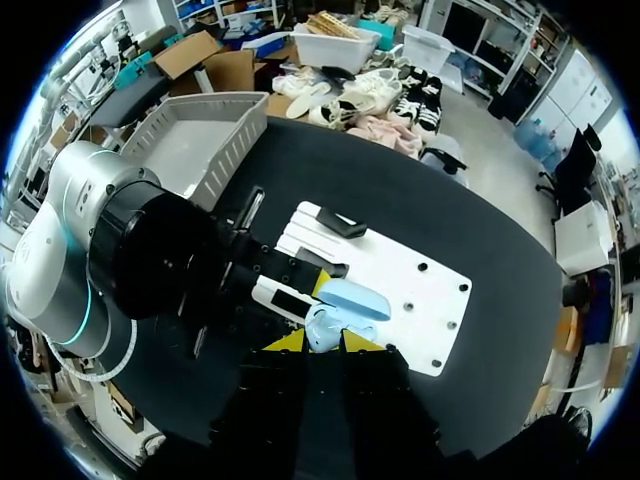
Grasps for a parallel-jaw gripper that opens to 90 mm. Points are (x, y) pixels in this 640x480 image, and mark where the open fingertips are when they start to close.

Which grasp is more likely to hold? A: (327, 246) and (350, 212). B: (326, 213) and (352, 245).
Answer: A

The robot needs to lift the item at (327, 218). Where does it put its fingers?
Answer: [[332, 241], [346, 216]]

